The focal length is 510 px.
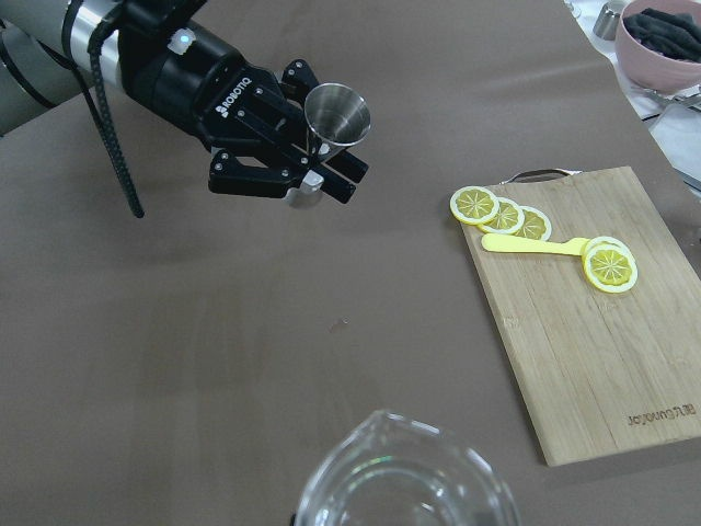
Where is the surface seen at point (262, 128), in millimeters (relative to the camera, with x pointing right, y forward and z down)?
(-69, 392, -103)

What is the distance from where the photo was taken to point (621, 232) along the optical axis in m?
0.600

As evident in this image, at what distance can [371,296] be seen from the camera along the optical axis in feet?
1.878

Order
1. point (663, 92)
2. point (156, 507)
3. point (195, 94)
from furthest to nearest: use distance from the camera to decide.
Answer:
point (663, 92), point (156, 507), point (195, 94)

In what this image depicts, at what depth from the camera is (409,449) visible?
470 millimetres

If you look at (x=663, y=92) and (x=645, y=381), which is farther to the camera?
(x=663, y=92)

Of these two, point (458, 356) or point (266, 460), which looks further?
point (458, 356)

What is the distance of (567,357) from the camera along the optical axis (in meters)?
0.518

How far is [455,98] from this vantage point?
74.8 centimetres

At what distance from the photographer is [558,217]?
0.611 m

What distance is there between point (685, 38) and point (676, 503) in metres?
0.752

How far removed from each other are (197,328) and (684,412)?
0.499m

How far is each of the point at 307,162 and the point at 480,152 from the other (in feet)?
1.203

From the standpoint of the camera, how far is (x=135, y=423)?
49.5 centimetres

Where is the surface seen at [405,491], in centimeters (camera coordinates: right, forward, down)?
(4.7, 44.1, 20.1)

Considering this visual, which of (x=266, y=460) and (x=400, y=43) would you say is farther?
(x=400, y=43)

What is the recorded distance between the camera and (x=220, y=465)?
1.561ft

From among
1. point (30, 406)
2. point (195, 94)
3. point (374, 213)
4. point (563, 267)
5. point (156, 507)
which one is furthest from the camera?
point (374, 213)

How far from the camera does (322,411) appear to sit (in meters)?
0.503

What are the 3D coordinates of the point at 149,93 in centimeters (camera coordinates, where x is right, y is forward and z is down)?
(-15.5, 38.7, -12.8)

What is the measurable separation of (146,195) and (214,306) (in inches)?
7.51

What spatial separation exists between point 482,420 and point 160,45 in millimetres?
435

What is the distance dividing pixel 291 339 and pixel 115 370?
0.183m
